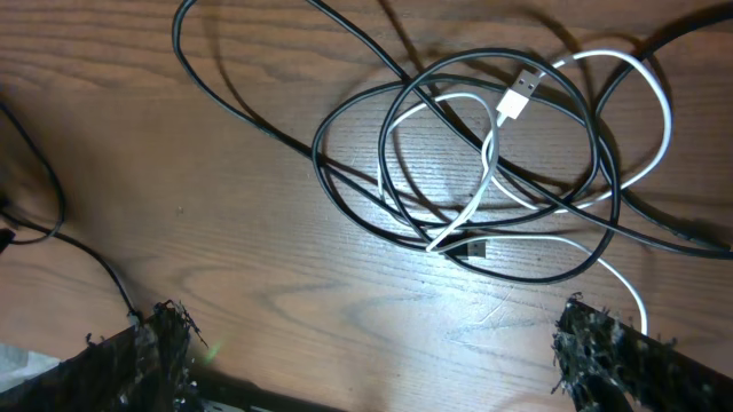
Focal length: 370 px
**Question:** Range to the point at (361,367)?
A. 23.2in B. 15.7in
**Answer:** B

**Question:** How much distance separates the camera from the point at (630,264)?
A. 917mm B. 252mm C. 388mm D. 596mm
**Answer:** B

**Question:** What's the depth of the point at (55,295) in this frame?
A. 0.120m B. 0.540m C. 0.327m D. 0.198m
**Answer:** B

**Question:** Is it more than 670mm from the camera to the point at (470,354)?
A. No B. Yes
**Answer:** A

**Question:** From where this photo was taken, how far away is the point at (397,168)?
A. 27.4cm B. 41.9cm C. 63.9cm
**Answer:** A

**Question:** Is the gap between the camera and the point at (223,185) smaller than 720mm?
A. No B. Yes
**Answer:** B

